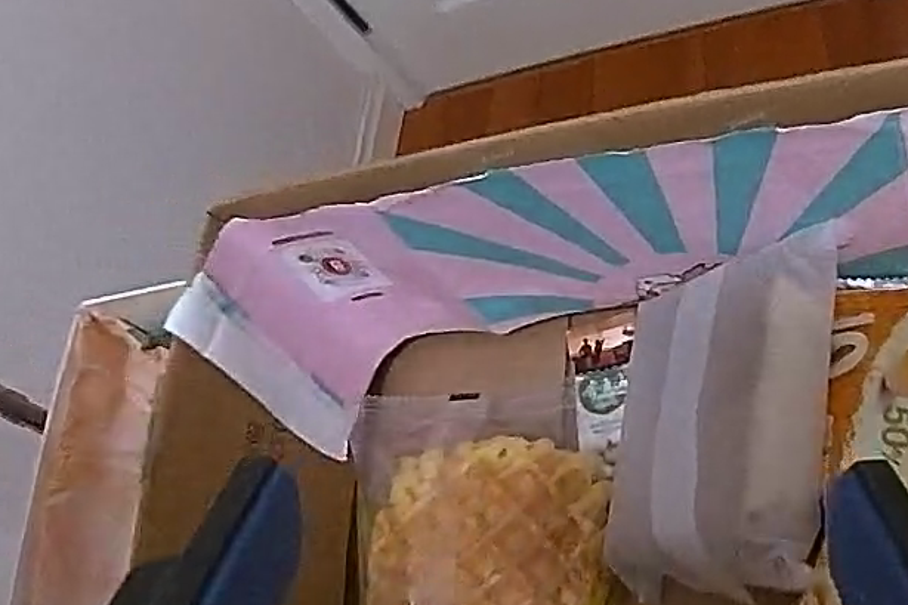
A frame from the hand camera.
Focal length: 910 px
<question>In a left-right mirrored copy of this photo, which side shows the grey striped packet located at (717,431), left or right?
1) left
2) right</question>
<answer>1) left</answer>
<question>After a pan to centre the grey striped packet located at (717,431) that stops halfway, on which side of centre does the grey striped packet located at (717,431) remain, left or right?
1) left
2) right</question>
<answer>2) right</answer>
